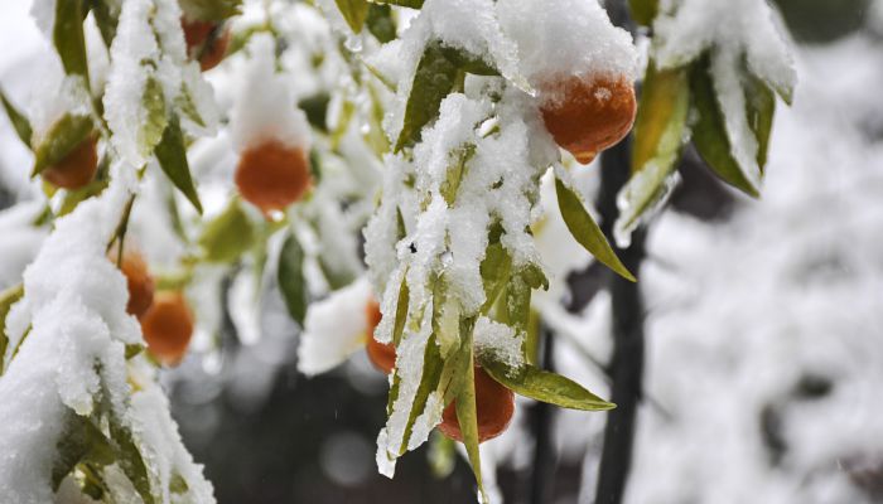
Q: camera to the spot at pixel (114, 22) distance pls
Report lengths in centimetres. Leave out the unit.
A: 75.9
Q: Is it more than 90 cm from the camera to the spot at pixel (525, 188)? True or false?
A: false
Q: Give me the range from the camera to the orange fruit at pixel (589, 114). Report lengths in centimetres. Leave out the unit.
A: 68.9
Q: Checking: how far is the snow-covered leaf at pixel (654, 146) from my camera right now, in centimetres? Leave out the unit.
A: 76.4
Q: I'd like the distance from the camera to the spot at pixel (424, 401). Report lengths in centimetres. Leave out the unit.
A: 63.2
